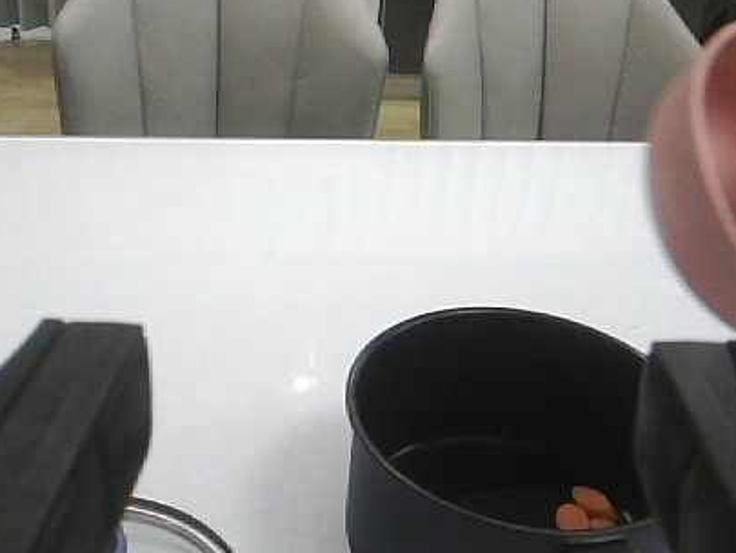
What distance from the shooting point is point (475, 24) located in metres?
1.355

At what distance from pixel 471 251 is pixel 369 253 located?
0.088m

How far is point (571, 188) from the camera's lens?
89.0 cm

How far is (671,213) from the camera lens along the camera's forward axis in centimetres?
29.8

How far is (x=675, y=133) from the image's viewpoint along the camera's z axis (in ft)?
0.978

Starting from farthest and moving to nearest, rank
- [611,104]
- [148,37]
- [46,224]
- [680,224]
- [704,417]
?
1. [611,104]
2. [148,37]
3. [46,224]
4. [680,224]
5. [704,417]

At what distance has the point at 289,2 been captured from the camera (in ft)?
4.382

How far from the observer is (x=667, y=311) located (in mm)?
689

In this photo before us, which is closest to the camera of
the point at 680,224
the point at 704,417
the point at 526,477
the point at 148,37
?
the point at 704,417

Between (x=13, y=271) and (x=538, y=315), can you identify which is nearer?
(x=538, y=315)

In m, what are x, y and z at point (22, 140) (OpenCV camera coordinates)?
(-0.340, -0.134, 0.887)

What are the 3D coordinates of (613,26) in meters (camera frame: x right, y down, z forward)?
(0.400, -0.406, 1.408)

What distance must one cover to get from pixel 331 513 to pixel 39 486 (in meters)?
0.411

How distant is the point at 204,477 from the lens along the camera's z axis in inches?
19.55

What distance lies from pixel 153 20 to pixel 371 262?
0.758 metres

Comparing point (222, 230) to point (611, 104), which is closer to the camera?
point (222, 230)

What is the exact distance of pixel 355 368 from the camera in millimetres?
431

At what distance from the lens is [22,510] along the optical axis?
0.079m

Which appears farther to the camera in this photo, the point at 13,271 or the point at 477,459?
the point at 13,271

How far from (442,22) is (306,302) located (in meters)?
0.783

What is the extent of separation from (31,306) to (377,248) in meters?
0.268

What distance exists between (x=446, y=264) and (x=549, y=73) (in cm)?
81.5

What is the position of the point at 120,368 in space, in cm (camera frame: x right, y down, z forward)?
(-2.6, 1.0, 9.8)
